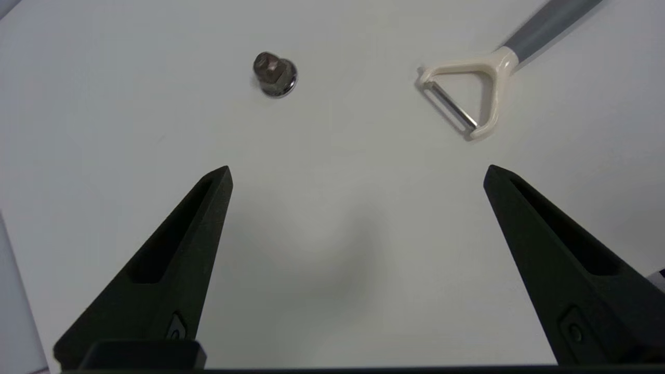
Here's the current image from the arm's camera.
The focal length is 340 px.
what is distance of the spot at pixel <475, 199> to the camera
Use a full sentence.
In this image, the depth of the spot at pixel <475, 199> is roughly 242 mm.
Any idea how far the knob at <275, 74> is from the peeler at <478, 88>? Use a full sentence.
A straight line from the knob at <275, 74> to the peeler at <478, 88> would be 158 mm long.
Give me the depth of the knob at <275, 74>. Use a full sentence.
The knob at <275, 74> lies at roughly 272 mm from the camera.
Compare the depth of the peeler at <478, 88> and the spot at pixel <112, 38>; which is closer to the camera? Use a full sentence.
Of the spot at pixel <112, 38> and the peeler at <478, 88>, the one nearer the lens is the peeler at <478, 88>.
The spot at pixel <382, 224> — depth? Use a full sentence.
In camera coordinates, the spot at pixel <382, 224> has a depth of 257 mm.
